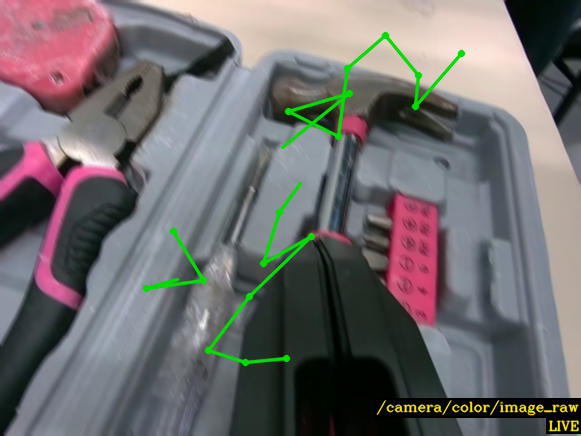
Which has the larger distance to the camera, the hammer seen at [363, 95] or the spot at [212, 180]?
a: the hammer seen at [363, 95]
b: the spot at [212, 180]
a
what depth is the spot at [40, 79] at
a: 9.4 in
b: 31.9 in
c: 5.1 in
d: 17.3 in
c
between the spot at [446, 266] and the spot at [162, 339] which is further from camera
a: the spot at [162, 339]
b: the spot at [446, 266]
b
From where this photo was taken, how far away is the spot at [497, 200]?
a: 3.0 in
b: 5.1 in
b
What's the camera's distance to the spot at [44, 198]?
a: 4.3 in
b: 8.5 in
a
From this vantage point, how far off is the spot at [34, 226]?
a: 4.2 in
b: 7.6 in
a
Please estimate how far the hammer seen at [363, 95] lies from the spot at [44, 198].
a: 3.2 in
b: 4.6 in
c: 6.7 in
b
